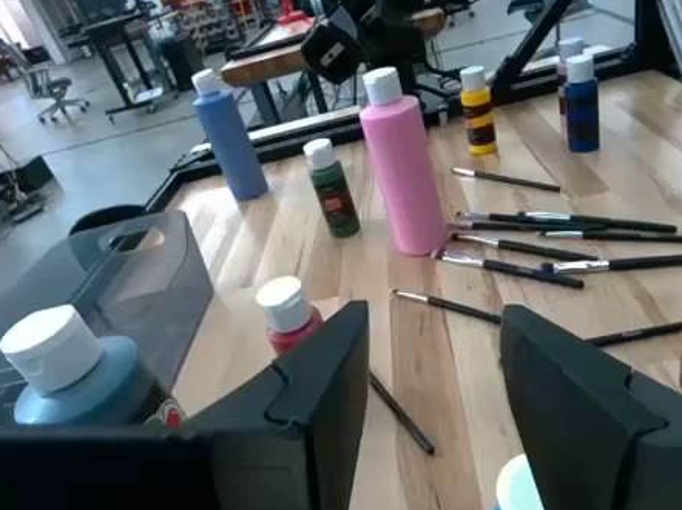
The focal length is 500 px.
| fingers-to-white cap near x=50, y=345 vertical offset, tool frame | down: 4.1 cm |
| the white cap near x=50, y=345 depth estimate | 18.2 cm |
